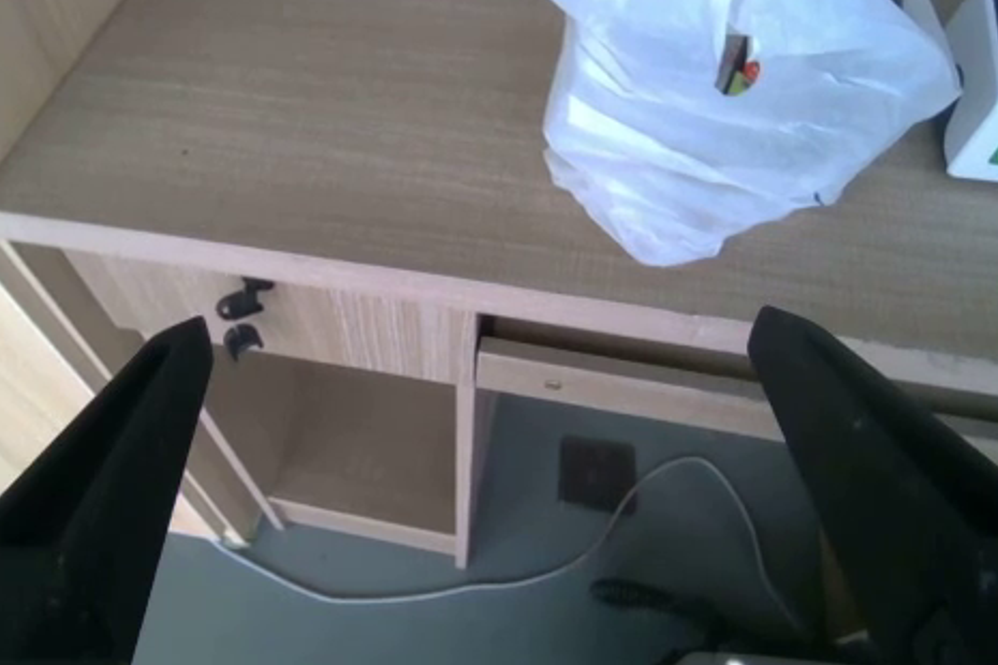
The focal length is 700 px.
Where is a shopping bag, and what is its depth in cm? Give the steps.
Pixel: (735, 119)
Edges: (546, 117), (930, 117)
Span in the image = 930 - 546 = 384 px
True span: about 17.3 cm
Distance = focal length * true span / span in the image = 700 * 17.3 / 384 = 31.5 cm
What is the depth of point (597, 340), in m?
0.435
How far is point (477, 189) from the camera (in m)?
0.389
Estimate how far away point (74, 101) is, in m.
0.443
